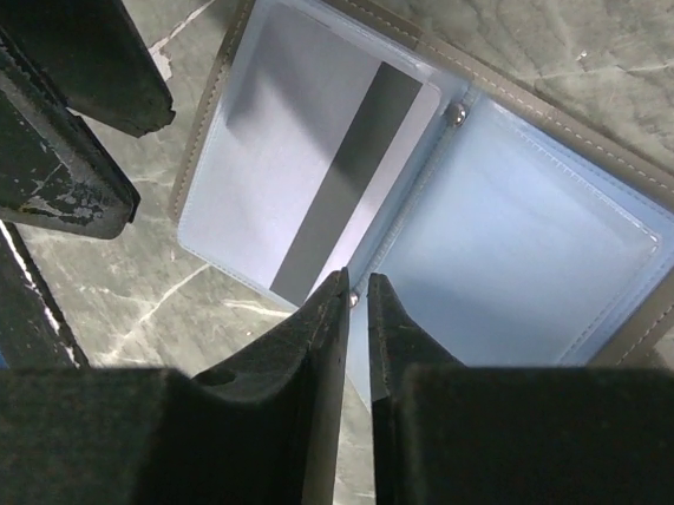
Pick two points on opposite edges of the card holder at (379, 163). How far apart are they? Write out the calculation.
True span ≈ 16.0 cm
Opposite edges: (209, 86), (654, 340)
Span in pixels = sqrt((654 - 209)^2 + (340 - 86)^2) = 512 px
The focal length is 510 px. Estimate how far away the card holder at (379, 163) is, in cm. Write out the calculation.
Distance = focal length * true span / span in pixels = 510 * 16.0 / 512 = 15.9 cm
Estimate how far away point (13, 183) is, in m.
0.092
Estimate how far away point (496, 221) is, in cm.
14.2
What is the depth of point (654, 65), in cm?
12.8
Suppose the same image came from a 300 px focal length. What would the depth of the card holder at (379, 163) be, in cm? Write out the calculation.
Distance = focal length * true span / span in pixels = 300 * 16.0 / 512 = 9.4 cm
